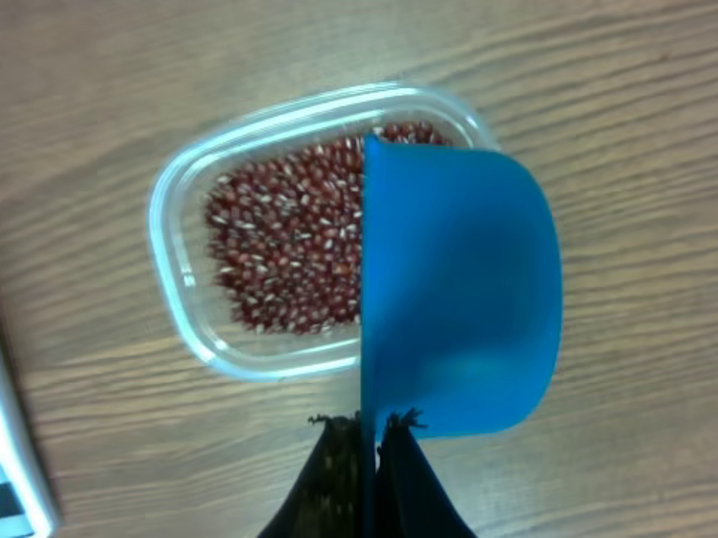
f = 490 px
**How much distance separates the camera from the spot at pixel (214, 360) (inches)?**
Roughly 8.8 in from the viewpoint.

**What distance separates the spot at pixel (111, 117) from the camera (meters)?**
The camera is 0.287 m from the spot at pixel (111, 117).

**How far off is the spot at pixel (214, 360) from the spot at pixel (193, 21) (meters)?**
Around 0.191 m, point to point.

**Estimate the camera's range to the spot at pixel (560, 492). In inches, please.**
Looks like 11.6 in.

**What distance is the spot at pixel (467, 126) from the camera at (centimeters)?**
Close to 20.8 cm.

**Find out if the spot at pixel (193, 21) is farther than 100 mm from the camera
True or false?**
true

